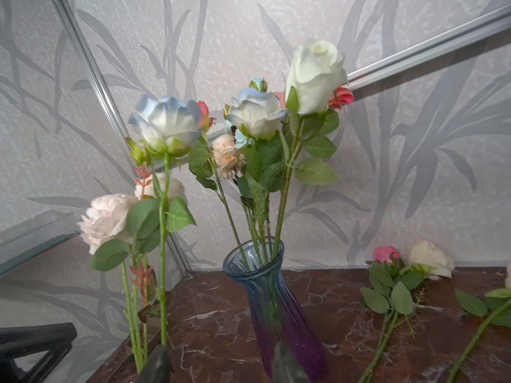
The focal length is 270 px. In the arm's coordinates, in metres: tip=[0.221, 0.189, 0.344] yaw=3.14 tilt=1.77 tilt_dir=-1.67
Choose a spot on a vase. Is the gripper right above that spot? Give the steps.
Vase: at (278, 317)
Spot straight below the gripper: below the image
Offset right in the image ≈ 0.018 m
Offset up in the image ≈ 0.279 m
Image right, in the arm's axes = (cos(yaw), sin(yaw)) = (cos(3.14), sin(3.14)) = (-1.000, 0.002)
Image up, in the arm's axes = (-sin(yaw), cos(yaw)) = (-0.002, -1.000)
Move = offset right * image right + offset up * image up = 0.018 * (-1.000, 0.002) + 0.279 * (-0.002, -1.000) = (-0.019, -0.279) m
Goal = tip + move = (0.221, 0.189) + (-0.019, -0.279) = (0.202, -0.090) m
Distance to move = sqrt((-0.019)^2 + (-0.279)^2) = 0.280 m
Lined up (within 0.02 m)? 0.280 >= 0.02, so no
